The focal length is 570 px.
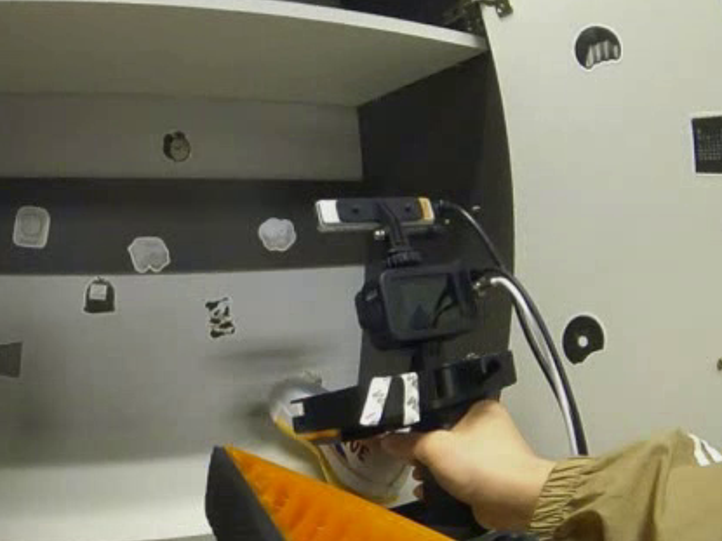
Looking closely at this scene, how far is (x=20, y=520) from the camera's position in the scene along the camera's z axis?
13.07 inches

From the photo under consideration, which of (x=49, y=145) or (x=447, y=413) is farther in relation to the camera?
(x=49, y=145)

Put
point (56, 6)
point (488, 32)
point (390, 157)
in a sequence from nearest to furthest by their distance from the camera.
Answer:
point (56, 6), point (488, 32), point (390, 157)

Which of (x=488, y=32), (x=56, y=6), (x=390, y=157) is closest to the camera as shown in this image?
(x=56, y=6)

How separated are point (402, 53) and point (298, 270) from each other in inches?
12.47

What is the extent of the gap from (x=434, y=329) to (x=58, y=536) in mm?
310

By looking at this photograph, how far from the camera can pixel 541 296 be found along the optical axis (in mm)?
483

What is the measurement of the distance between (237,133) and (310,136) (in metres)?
0.097

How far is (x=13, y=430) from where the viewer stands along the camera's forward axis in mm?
504

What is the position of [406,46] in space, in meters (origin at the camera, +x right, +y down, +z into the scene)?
(0.059, -0.222, 0.482)

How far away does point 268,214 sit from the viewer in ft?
2.151

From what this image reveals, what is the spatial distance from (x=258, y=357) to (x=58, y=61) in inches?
17.49

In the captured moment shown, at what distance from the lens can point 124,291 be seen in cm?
57.4

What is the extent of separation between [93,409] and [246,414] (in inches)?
7.46

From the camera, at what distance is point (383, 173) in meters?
0.682

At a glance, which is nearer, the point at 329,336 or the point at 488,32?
the point at 488,32

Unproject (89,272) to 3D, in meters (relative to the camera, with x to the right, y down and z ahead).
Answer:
(-0.293, 0.005, 0.551)

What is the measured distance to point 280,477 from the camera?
0.442 ft

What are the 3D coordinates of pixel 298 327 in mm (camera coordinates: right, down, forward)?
(-76, 79, 691)

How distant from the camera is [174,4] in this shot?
13.35 inches

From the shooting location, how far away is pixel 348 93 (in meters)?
0.636

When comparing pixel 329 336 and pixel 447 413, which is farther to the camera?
pixel 329 336

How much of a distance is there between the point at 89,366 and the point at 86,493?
201 mm
